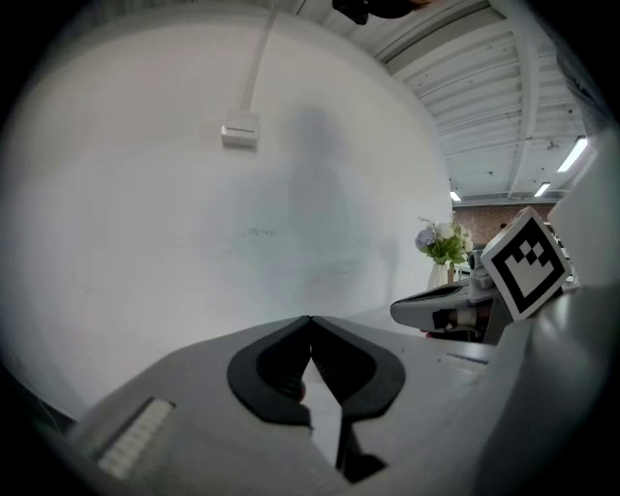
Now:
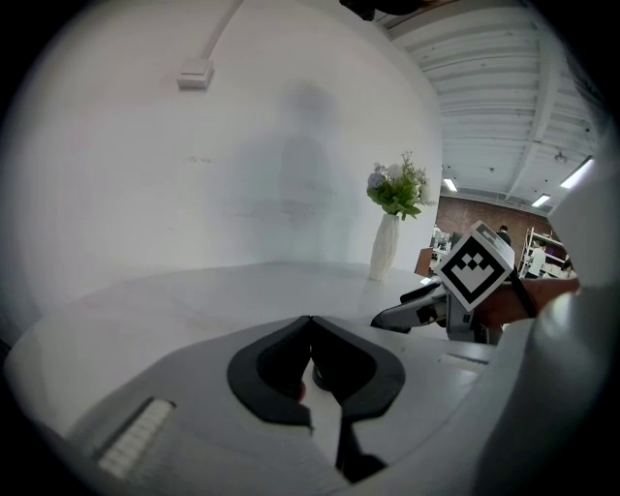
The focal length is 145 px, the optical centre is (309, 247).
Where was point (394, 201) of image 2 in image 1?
[445, 255]
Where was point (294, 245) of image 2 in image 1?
[352, 301]
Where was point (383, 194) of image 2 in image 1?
[433, 248]
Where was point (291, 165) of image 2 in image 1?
[346, 226]
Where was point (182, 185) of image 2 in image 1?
[246, 261]
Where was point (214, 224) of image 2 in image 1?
[283, 296]
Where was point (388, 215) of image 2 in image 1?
[437, 265]
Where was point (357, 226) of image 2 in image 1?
[398, 268]
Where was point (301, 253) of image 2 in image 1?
[358, 306]
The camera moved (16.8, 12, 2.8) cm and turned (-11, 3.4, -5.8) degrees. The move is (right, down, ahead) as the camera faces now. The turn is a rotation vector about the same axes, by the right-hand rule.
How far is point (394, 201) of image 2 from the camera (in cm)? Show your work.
Match in image 1: (445, 255)
Lens distortion: too large to triangulate
Depth by eye ≈ 36.1 cm
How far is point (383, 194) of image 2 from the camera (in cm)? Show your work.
Match in image 1: (433, 248)
Lens distortion: too large to triangulate
Depth by eye ≈ 38.0 cm
